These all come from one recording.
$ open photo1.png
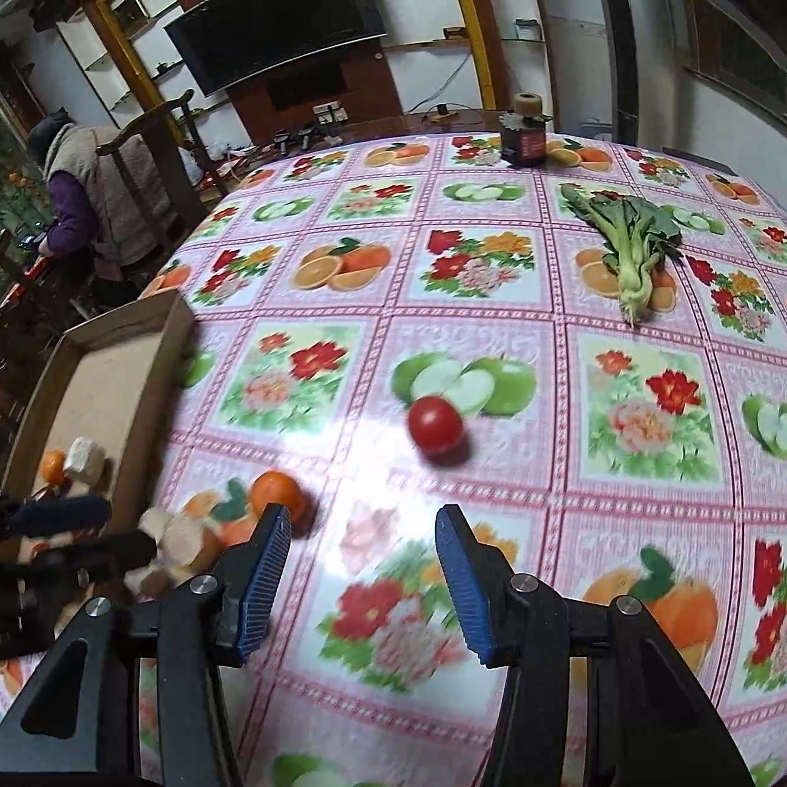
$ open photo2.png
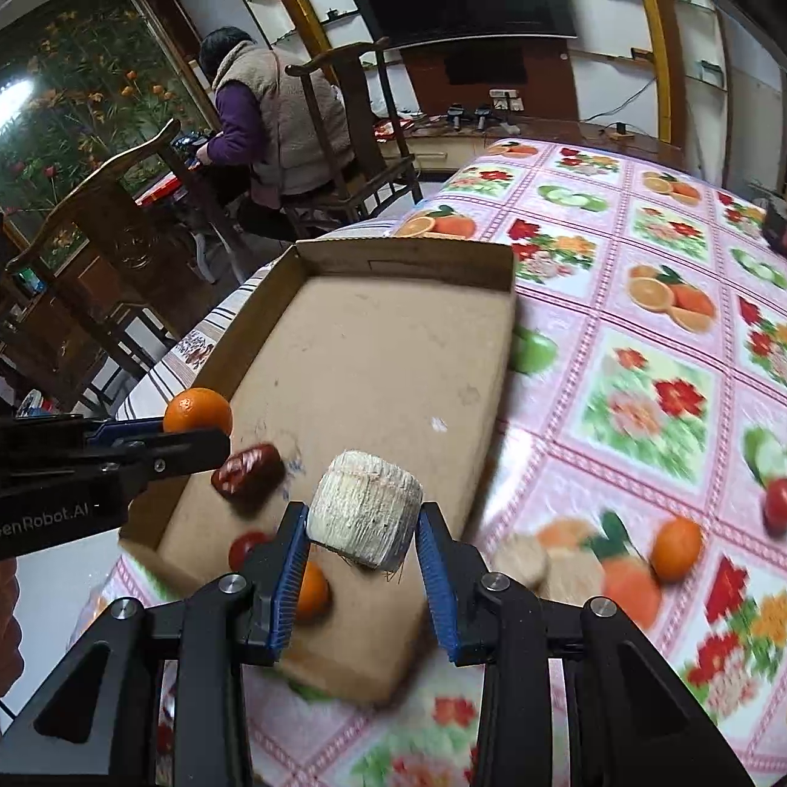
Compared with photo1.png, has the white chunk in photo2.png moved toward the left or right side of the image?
Right

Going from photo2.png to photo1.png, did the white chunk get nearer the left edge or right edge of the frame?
Left edge

